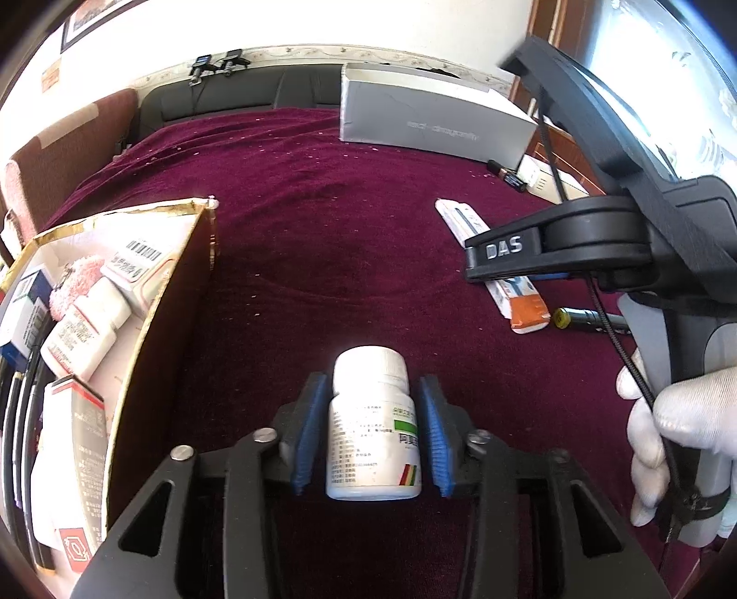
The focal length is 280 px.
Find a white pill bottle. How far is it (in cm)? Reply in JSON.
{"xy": [372, 428], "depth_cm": 8.7}
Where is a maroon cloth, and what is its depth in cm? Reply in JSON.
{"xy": [322, 239], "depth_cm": 19.4}
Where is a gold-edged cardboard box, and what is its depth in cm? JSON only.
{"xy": [202, 258], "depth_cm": 14.3}
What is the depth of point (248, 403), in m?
0.12
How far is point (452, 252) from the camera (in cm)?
20.6
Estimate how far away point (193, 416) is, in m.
0.10
